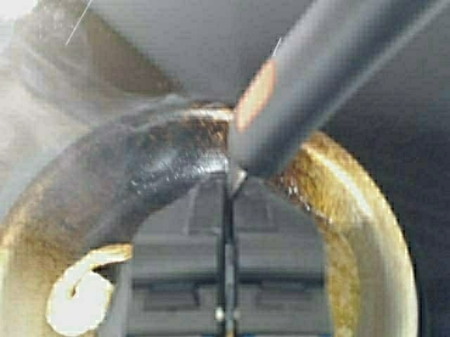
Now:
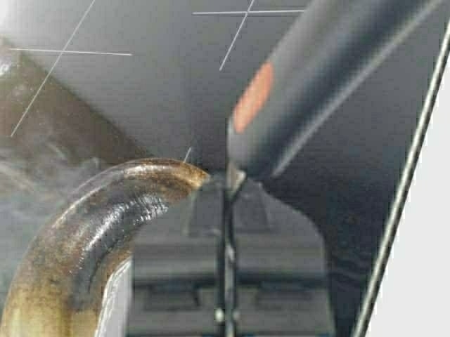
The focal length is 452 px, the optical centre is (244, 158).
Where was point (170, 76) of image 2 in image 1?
out of view
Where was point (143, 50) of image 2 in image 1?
out of view
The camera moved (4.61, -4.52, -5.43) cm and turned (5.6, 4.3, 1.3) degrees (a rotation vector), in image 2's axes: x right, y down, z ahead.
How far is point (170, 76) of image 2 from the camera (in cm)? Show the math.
In image 1: out of view, so can't triangulate
Depth ≈ 37.5 cm
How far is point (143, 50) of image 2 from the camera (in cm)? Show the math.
In image 1: out of view, so can't triangulate
Depth ≈ 39.2 cm
